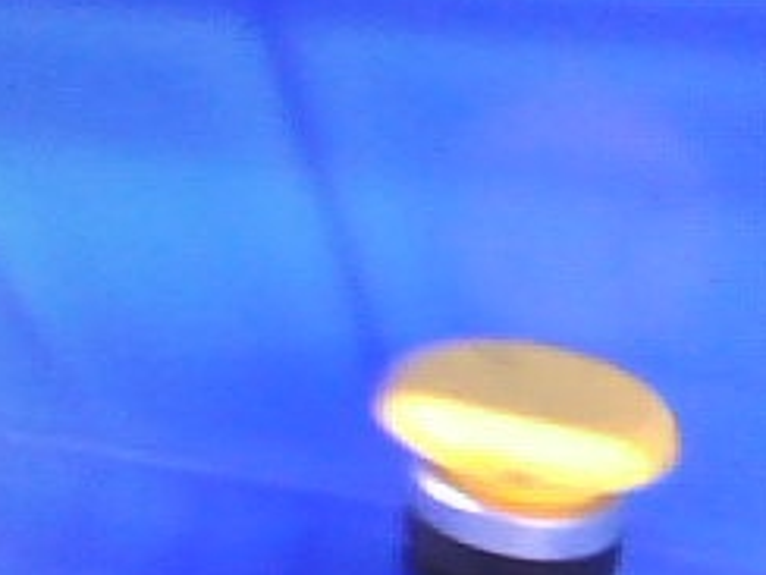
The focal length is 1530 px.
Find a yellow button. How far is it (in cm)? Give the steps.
Position in the image: (541, 432)
Endpoints: (382, 392), (672, 464)
Span in the image = √((672 − 382)² + (464 − 392)²) = 299 px
True span ≈ 3.8 cm
Depth = focal length × true span / span in the image = 1530 × 3.8 / 299 = 19.4 cm
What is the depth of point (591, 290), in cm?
20.6
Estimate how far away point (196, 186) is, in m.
0.215
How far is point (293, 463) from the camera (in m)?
0.272
